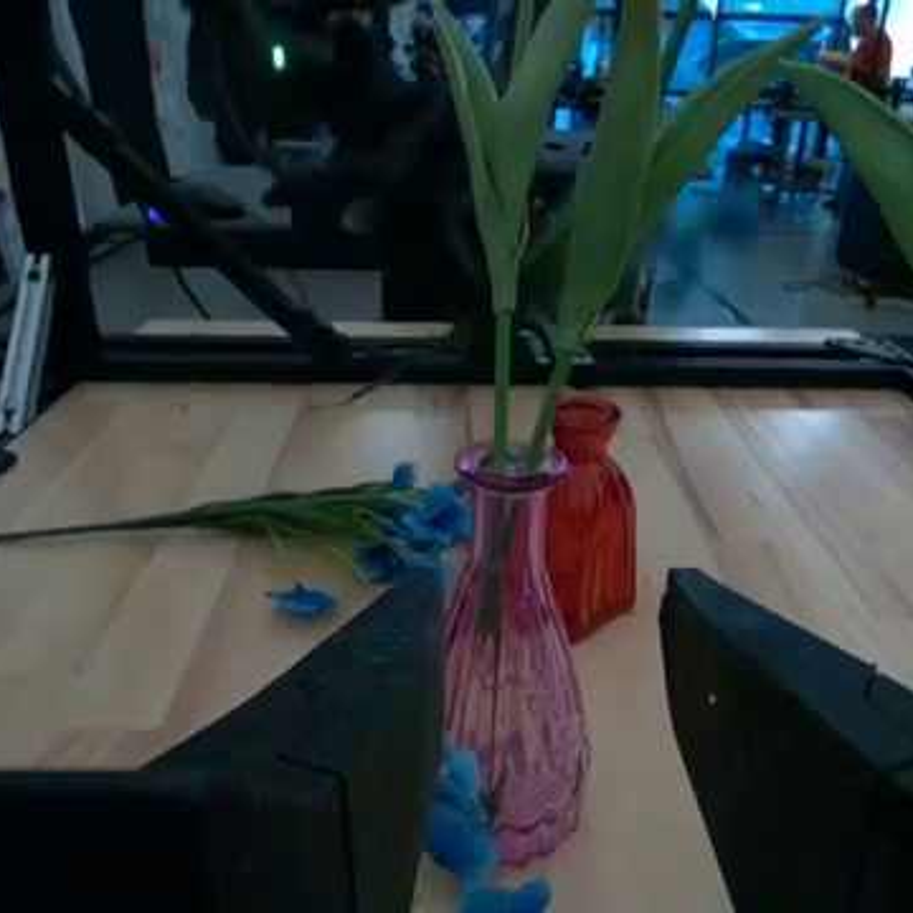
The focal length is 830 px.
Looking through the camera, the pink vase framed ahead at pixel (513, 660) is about 26.7 centimetres away.
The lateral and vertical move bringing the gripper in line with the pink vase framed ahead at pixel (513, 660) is 0.1 centimetres left and 9.9 centimetres down.
